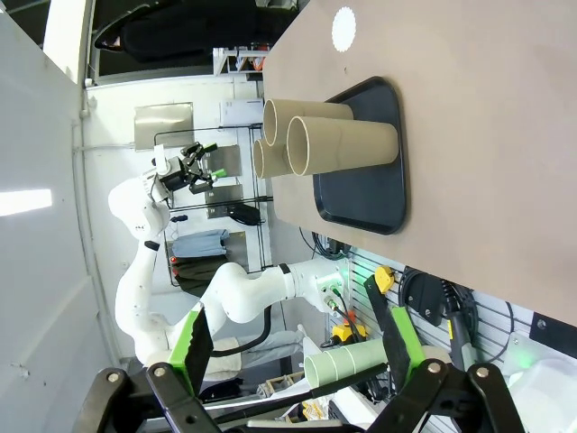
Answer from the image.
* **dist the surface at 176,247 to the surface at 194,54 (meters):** 2.5
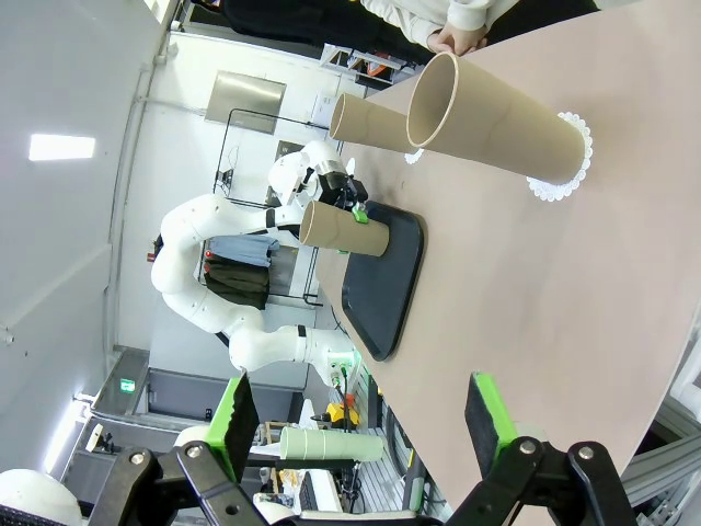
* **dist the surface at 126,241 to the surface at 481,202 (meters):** 4.6
